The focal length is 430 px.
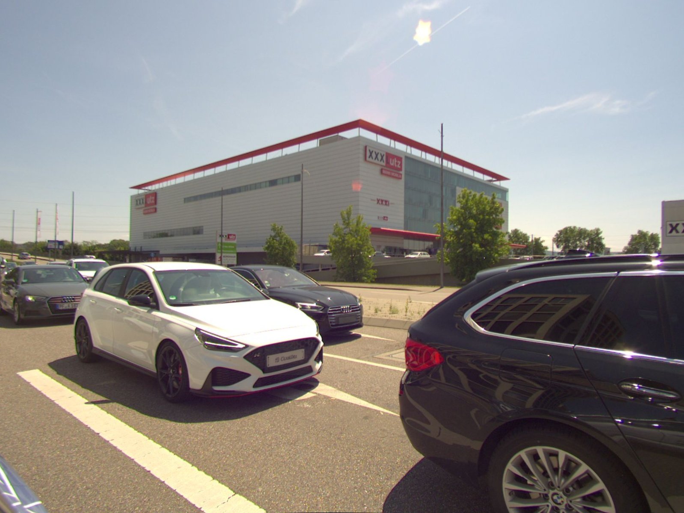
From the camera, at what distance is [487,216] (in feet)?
111

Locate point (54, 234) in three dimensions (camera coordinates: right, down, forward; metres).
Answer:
(-49.87, -3.63, 73.45)

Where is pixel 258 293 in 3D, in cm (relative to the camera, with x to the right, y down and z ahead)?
(-116, 50, 594)

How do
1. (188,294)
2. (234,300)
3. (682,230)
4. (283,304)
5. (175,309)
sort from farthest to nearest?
(682,230), (188,294), (283,304), (234,300), (175,309)

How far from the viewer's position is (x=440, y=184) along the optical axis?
30.6 metres

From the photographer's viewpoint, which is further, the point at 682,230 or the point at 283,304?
the point at 682,230

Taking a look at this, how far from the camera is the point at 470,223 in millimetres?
32326

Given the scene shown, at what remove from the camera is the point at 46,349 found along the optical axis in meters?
7.22

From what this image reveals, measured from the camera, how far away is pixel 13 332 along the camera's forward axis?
352 inches

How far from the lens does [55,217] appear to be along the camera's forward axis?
239ft

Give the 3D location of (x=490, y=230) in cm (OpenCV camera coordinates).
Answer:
(1158, -197, 3333)

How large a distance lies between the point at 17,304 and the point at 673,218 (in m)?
37.1

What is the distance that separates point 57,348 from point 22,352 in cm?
48

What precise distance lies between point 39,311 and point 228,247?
47.4m

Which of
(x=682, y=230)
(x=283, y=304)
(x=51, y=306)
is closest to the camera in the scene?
(x=283, y=304)

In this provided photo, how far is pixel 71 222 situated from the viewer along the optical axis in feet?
199

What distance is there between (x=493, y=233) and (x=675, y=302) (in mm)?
32392

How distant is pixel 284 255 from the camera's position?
167ft

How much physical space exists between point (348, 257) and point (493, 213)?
14.5 m

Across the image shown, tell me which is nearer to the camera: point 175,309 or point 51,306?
point 175,309

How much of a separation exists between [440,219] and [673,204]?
53.1ft

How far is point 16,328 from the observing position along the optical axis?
31.0 feet

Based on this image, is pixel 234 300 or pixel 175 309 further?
pixel 234 300
